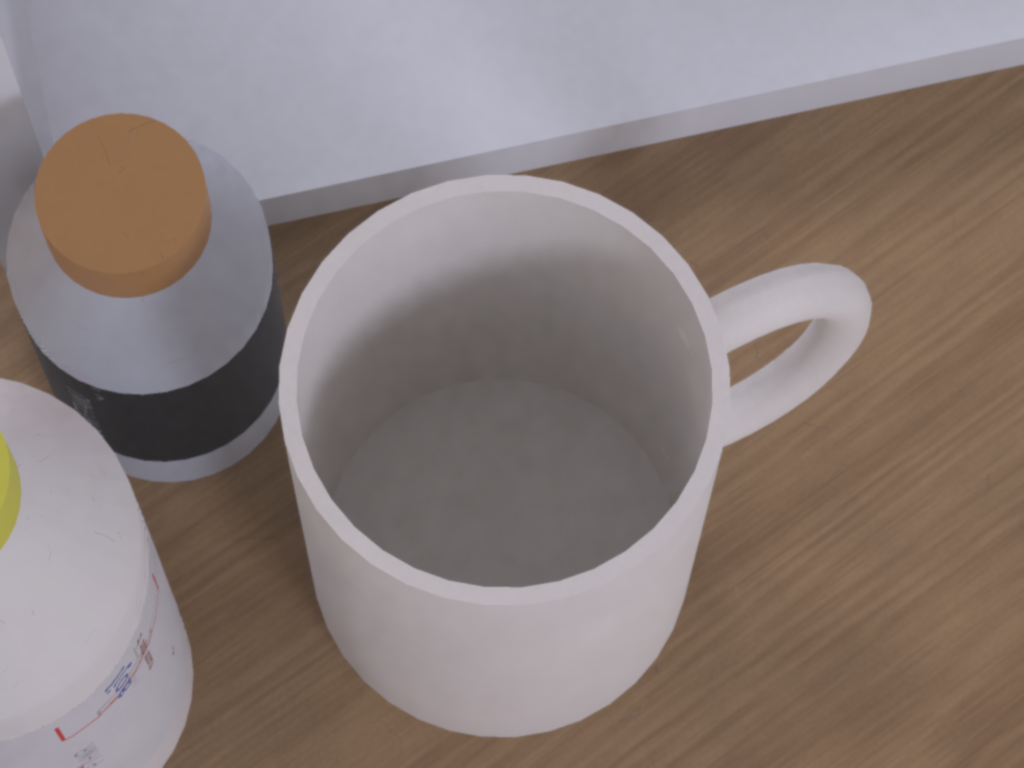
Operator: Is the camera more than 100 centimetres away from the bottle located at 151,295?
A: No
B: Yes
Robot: A
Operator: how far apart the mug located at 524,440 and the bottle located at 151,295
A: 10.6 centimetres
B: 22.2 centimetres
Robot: A
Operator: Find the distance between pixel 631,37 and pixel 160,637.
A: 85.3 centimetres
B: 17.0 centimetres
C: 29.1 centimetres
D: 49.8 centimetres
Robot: B
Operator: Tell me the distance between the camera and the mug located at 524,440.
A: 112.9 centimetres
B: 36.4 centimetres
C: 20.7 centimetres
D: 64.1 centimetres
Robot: D
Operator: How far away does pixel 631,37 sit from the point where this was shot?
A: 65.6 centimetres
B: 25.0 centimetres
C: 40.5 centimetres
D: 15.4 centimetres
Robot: A
